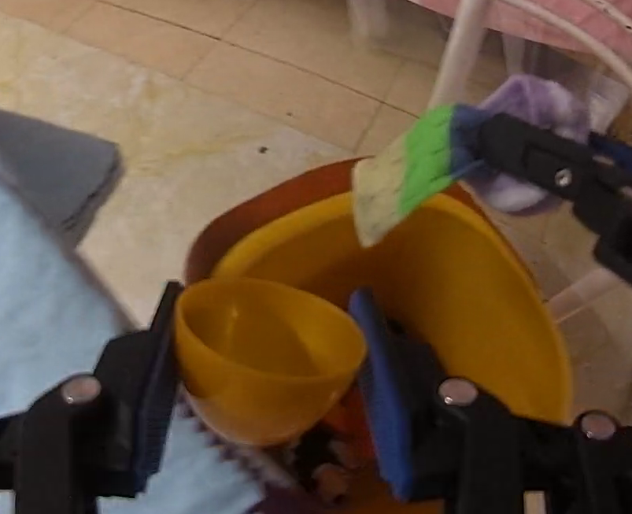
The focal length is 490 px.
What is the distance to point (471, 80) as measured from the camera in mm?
1228

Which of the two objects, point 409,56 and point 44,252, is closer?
point 44,252

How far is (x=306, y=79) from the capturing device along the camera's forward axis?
120.3 centimetres

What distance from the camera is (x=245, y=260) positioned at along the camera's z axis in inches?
11.90

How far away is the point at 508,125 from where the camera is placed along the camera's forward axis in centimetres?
14.9

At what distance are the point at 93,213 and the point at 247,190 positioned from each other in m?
0.69

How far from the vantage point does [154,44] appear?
123.7 centimetres

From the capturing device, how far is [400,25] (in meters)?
1.20

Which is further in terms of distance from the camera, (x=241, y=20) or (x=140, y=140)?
(x=241, y=20)

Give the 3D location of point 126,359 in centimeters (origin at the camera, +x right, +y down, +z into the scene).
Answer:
(-3.6, 2.1, 8.8)

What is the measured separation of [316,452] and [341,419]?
0.04 metres

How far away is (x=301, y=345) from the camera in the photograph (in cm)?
12.0

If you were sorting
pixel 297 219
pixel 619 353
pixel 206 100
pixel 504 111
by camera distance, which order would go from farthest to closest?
1. pixel 206 100
2. pixel 619 353
3. pixel 297 219
4. pixel 504 111

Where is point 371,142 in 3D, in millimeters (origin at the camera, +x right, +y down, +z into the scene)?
(136, -271, 1136)

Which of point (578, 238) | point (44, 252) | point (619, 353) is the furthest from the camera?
point (578, 238)

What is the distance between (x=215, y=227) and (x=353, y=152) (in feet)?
2.09

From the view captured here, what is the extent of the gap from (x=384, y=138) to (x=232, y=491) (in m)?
1.08

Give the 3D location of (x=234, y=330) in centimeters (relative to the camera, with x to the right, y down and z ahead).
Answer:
(-2.0, 1.8, 11.7)

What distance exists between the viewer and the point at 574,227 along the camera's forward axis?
3.440 ft

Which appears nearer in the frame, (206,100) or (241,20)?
(206,100)

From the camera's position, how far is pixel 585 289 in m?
0.47

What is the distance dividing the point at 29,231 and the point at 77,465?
0.499 ft

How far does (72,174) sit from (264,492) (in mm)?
298
